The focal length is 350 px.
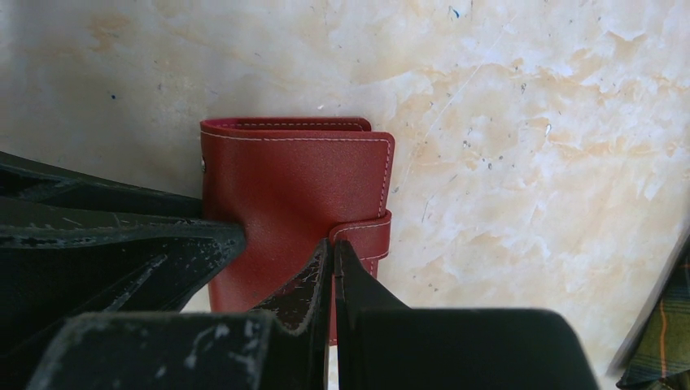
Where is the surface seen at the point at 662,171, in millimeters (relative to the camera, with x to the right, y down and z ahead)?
(208, -17, 228)

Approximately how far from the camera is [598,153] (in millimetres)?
207

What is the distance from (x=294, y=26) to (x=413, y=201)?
98mm

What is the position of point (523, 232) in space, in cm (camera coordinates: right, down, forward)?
(10.7, 2.1, 20.9)

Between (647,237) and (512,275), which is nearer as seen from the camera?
(512,275)

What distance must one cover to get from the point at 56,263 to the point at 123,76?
7.5 centimetres

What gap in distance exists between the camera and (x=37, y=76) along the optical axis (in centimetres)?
12.2

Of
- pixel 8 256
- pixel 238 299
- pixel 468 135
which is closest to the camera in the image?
pixel 8 256

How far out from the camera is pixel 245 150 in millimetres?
130

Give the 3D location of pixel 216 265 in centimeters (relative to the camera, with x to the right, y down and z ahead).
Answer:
(-4.8, 2.5, 13.1)

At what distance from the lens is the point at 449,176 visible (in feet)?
0.599

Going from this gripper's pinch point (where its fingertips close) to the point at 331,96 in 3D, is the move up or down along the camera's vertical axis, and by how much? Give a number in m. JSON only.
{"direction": "up", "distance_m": 0.064}

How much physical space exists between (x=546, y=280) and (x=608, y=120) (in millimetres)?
105

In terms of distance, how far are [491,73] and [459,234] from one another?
0.085 metres

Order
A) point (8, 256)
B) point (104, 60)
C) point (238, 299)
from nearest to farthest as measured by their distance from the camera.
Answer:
point (8, 256) < point (104, 60) < point (238, 299)

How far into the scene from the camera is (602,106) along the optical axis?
197 mm

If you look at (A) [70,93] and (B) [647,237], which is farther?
(B) [647,237]

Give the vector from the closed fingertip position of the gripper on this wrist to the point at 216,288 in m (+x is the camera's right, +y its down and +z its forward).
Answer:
(-0.052, 0.020, 0.004)

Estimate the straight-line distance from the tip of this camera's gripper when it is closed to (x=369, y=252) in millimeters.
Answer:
20

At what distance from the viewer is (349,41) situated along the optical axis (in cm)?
14.8

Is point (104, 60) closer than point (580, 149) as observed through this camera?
Yes

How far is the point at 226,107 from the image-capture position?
0.466 ft

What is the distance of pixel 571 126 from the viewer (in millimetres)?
195

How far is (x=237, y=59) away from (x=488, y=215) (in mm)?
152

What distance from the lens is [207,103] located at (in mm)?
140

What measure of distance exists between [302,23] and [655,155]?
23.4 cm

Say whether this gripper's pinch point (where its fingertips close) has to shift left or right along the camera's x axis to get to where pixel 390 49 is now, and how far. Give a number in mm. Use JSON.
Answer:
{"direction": "right", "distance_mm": 24}
